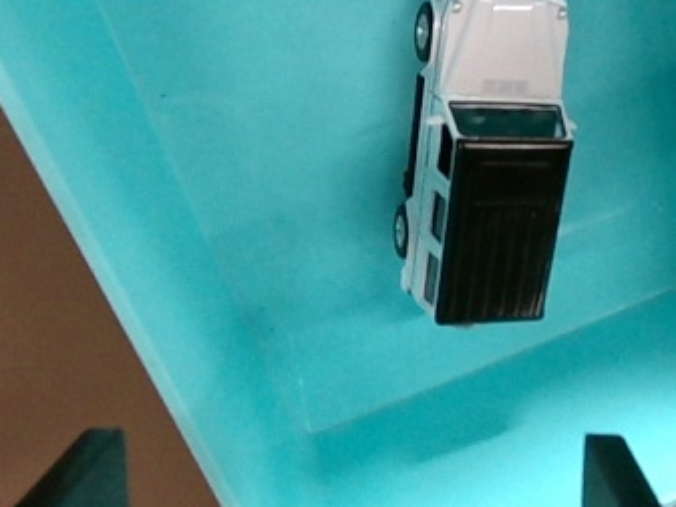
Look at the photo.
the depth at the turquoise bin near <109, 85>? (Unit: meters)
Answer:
About 0.249 meters
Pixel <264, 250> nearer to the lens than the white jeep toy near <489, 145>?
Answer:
Nope
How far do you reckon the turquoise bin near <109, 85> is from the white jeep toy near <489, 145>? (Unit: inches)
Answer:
About 4.9 inches
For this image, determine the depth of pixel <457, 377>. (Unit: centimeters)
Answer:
About 35.7 centimeters
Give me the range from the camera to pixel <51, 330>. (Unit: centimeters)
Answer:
About 31.7 centimeters
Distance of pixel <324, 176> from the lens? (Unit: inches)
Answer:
About 11.9 inches
